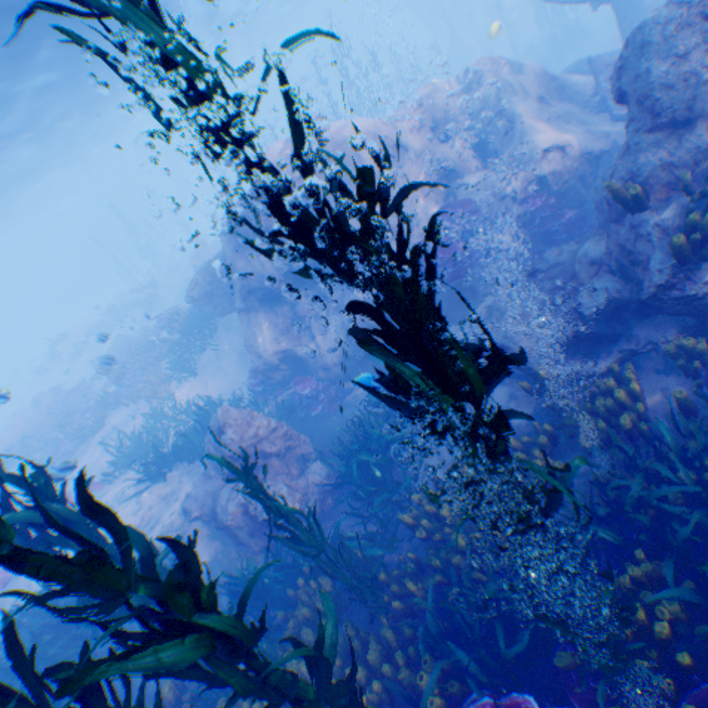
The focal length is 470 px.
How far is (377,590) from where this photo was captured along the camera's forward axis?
7.13 meters

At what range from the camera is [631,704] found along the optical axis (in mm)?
4516

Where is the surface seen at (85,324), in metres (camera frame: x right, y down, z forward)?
(-21.36, -2.46, 37.98)

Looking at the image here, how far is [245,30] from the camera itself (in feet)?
132

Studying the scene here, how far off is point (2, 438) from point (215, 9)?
95.3 ft

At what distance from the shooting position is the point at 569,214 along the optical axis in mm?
11021

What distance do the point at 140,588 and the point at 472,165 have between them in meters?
13.4

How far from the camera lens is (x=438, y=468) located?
341 inches

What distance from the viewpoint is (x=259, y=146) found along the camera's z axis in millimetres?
2270

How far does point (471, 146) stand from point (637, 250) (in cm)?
906

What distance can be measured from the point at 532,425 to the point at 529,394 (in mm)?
614

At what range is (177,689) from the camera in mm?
8062

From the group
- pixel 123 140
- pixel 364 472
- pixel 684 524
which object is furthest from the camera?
pixel 123 140

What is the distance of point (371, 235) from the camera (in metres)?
2.31

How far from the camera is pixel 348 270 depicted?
2.65 metres

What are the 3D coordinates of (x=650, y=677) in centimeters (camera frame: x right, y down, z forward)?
(265, 287, 433)

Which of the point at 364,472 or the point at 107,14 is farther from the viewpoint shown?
the point at 364,472

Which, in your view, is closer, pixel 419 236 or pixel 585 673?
pixel 585 673

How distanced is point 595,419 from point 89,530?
6.61 meters

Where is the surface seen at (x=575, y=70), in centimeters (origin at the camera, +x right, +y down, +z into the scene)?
(823, -1060, 1714)

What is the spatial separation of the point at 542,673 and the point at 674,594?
1.80 meters

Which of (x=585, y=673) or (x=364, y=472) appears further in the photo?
(x=364, y=472)

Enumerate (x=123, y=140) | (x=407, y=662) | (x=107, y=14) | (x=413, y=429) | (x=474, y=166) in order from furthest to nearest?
(x=123, y=140) > (x=474, y=166) > (x=413, y=429) > (x=407, y=662) > (x=107, y=14)
